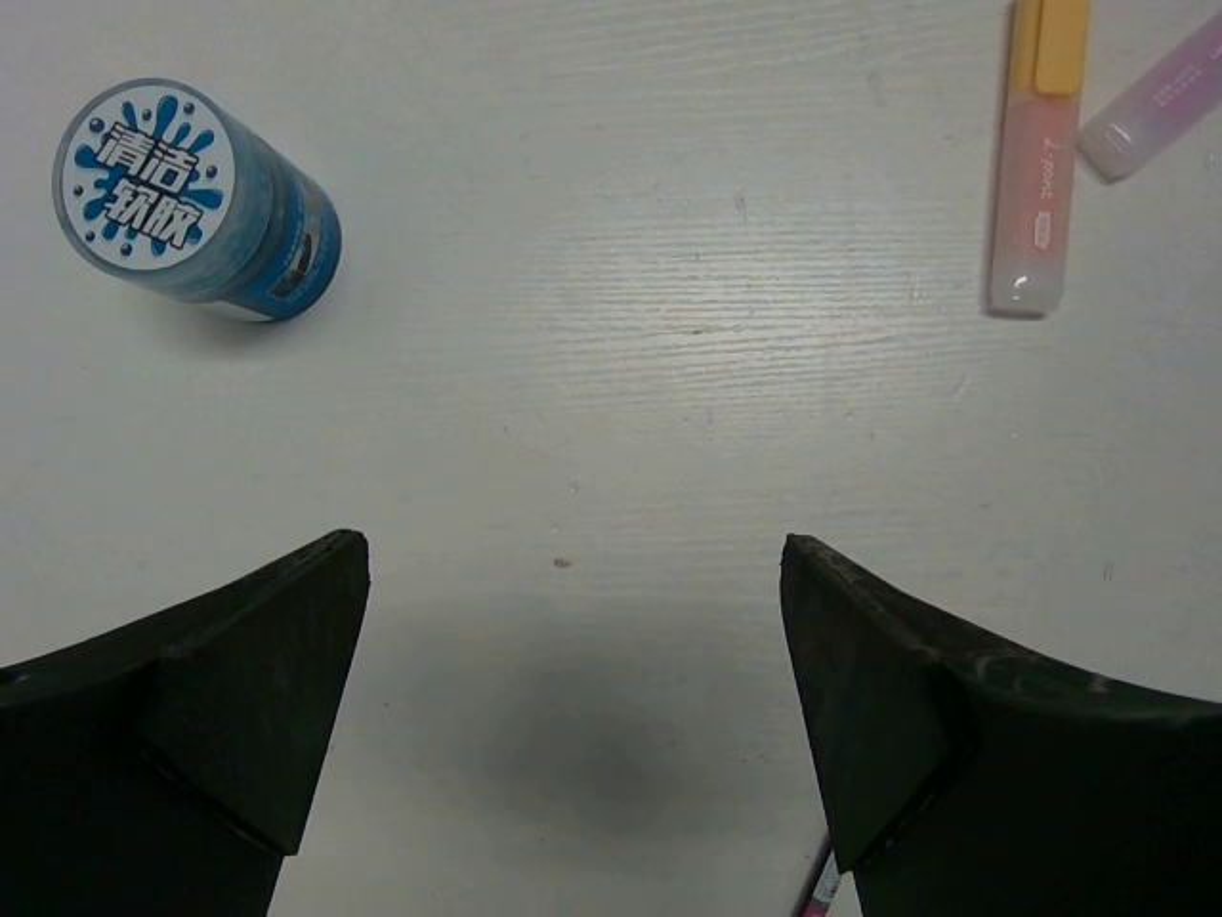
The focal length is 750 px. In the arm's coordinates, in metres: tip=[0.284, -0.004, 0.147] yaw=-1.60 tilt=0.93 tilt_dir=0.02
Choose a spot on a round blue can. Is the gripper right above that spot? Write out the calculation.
Round blue can: at (176, 201)
Going straight down, the gripper lands at: (609, 526)
Error right in the picture ≈ -0.130 m
Error up in the picture ≈ 0.102 m
Picture right, in the arm's axes = (cos(yaw), sin(yaw)) = (cos(-1.60), sin(-1.60)) = (-0.029, -1.000)
Picture up, in the arm's axes = (-sin(yaw), cos(yaw)) = (1.000, -0.029)
Move = error right * picture right + error up * picture up = -0.130 * (-0.029, -1.000) + 0.102 * (1.000, -0.029) = (0.106, 0.127) m
Goal = tip + move = (0.284, -0.004) + (0.106, 0.127) = (0.390, 0.123) m
Distance to move = sqrt(0.106^2 + 0.127^2) = 0.165 m
Lined up (within 0.02 m)? 0.165 >= 0.02, so no
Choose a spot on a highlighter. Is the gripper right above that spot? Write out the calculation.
Highlighter: at (1041, 230)
Going straight down, the gripper lands at: (609, 526)
Error right in the picture ≈ 0.152 m
Error up in the picture ≈ 0.104 m
Picture right, in the arm's axes = (cos(yaw), sin(yaw)) = (cos(-1.60), sin(-1.60)) = (-0.029, -1.000)
Picture up, in the arm's axes = (-sin(yaw), cos(yaw)) = (1.000, -0.029)
Move = error right * picture right + error up * picture up = 0.152 * (-0.029, -1.000) + 0.104 * (1.000, -0.029) = (0.100, -0.155) m
Goal = tip + move = (0.284, -0.004) + (0.100, -0.155) = (0.384, -0.159) m
Distance to move = sqrt(0.100^2 + (-0.155)^2) = 0.184 m
Lined up (within 0.02 m)? 0.184 >= 0.02, so no
